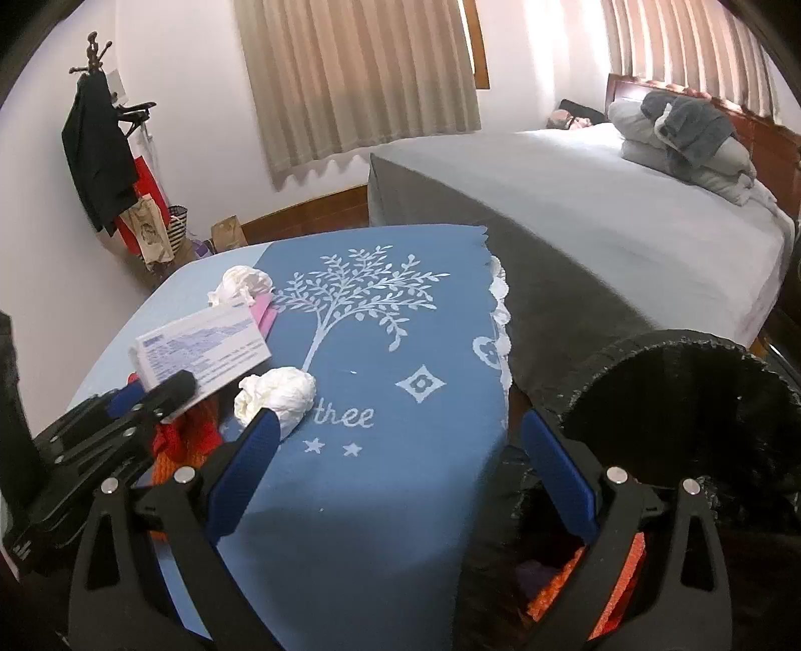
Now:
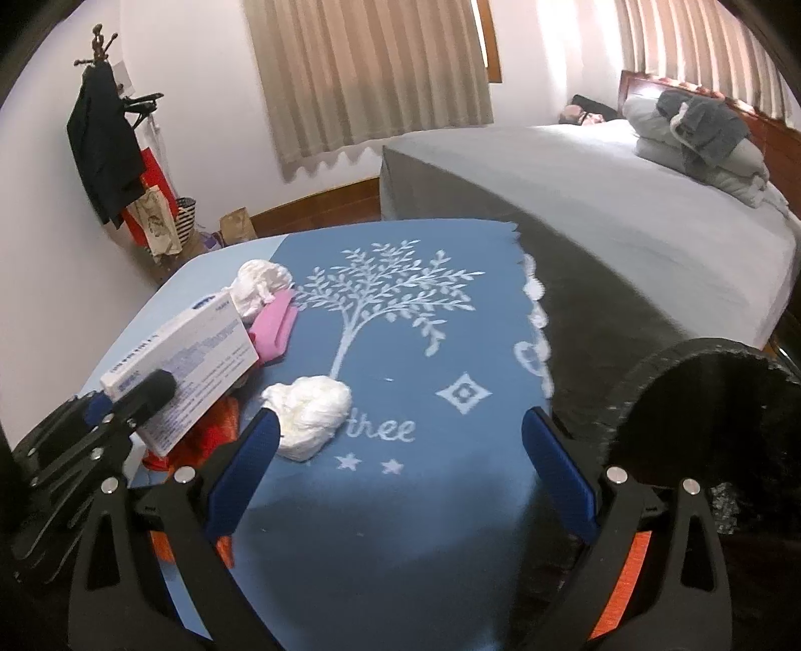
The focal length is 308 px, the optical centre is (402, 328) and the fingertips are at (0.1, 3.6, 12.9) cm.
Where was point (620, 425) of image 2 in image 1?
[567, 412]
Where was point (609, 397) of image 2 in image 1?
[559, 386]
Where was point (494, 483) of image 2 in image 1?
[446, 466]
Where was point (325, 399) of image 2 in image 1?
[290, 386]
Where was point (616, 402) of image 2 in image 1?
[565, 390]
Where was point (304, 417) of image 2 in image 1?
[271, 401]
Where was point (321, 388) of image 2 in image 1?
[288, 377]
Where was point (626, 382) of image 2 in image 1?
[577, 372]
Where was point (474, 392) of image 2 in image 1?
[430, 382]
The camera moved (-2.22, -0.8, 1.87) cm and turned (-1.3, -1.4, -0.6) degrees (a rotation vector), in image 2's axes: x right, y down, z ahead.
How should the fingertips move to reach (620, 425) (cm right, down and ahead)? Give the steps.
In image 1: (567, 412)
Lens distortion: too large to triangulate
Depth by eye ≈ 13.1 cm
Right of the camera ≈ 11.9 cm
Down from the camera ≈ 5.3 cm
Offset = (right, down, depth) - fingertips = (11.9, 5.3, 13.1) - (0.1, 3.6, 12.9) = (11.8, 1.7, 0.2) cm
Between the fingers? no
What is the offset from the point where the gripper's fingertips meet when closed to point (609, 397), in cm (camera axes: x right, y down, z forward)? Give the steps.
In image 1: (559, 386)
Lens distortion: too large to triangulate
Depth by eye ≈ 14.8 cm
Right of the camera ≈ 12.2 cm
Down from the camera ≈ 4.1 cm
Offset = (right, down, depth) - fingertips = (12.2, 4.1, 14.8) - (0.1, 3.6, 12.9) = (12.1, 0.5, 1.9) cm
Between the fingers? no
